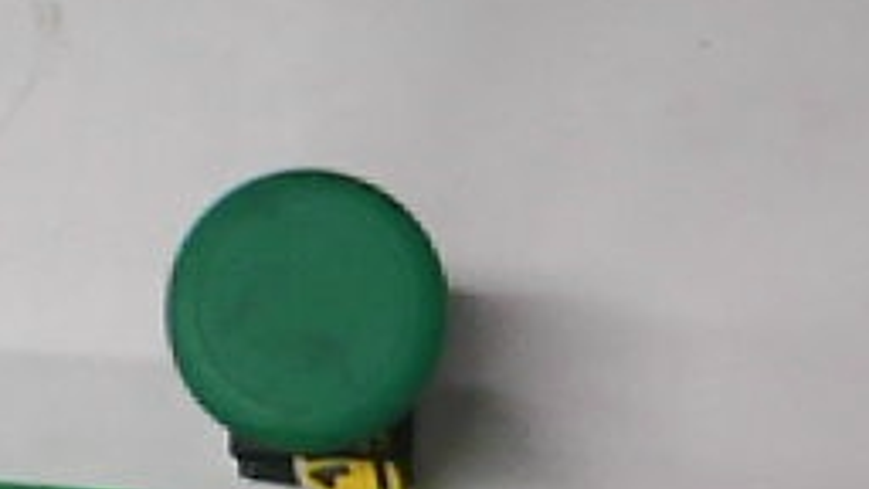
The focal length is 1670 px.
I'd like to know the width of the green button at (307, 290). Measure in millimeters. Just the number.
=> 37
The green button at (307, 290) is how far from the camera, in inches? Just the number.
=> 8.9
